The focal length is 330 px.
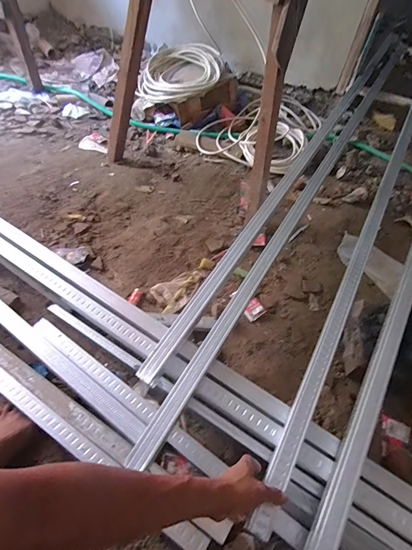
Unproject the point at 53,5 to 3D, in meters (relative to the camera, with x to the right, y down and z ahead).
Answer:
(-0.966, -1.698, 2.054)

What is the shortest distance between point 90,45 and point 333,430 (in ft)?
7.999

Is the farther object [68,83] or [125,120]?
[68,83]

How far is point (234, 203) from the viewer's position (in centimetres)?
119.6

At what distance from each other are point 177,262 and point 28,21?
6.773ft

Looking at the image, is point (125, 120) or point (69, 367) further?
point (125, 120)

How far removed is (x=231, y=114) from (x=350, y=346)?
1189 mm

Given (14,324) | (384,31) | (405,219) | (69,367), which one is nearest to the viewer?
(69,367)

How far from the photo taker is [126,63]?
1.032 m

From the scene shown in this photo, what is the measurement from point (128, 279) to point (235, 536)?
0.624 metres

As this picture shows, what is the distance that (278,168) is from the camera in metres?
1.335

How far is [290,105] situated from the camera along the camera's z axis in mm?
1608

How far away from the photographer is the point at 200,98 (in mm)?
1433

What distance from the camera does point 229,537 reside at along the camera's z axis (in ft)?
1.785

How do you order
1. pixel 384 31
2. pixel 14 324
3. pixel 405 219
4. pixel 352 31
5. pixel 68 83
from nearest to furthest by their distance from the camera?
pixel 14 324
pixel 405 219
pixel 352 31
pixel 384 31
pixel 68 83

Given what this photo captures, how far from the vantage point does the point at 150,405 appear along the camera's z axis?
2.223ft

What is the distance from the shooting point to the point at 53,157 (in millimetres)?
1268

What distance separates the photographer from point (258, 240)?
1028 mm

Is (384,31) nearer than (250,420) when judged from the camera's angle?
No

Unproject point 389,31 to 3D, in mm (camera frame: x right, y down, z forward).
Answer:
(868, -1154, 1541)

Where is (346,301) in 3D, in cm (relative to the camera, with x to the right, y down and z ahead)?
(32.0, 6.0, 74.0)

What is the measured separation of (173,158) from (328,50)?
866 millimetres

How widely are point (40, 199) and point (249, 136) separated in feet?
2.823
